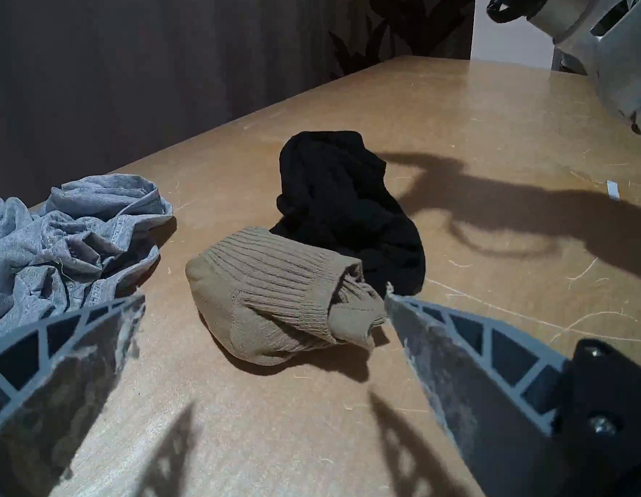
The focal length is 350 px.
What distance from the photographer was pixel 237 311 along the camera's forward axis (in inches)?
6.93

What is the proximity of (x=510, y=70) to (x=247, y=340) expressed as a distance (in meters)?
0.917

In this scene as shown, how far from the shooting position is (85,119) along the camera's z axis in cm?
79.1

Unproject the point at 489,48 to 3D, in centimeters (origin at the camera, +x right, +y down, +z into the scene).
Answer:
(45.1, -50.7, 85.5)

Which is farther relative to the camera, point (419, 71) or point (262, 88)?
point (262, 88)

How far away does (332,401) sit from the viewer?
17.4 centimetres

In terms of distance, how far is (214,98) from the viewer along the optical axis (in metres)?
1.056

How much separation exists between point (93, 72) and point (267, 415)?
96.3cm

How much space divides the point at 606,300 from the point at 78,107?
3.409 feet

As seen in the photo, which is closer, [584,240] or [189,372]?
[189,372]

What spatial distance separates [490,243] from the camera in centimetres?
27.2

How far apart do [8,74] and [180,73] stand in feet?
1.520

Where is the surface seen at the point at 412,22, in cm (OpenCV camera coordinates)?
(35.2, -80.4, 118.0)

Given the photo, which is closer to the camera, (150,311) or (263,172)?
(150,311)

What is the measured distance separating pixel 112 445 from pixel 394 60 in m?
1.014

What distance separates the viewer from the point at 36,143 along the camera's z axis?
0.708m

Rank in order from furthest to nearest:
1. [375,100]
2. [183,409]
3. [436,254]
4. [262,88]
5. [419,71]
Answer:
1. [262,88]
2. [419,71]
3. [375,100]
4. [436,254]
5. [183,409]

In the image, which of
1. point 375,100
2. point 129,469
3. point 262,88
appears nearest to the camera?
point 129,469

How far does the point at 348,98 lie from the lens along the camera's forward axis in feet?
2.008

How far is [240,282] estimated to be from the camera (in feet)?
0.594

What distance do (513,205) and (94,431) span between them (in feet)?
1.127

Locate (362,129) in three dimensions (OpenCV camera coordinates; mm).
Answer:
(61, -161, 478)

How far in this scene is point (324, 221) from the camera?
224 millimetres
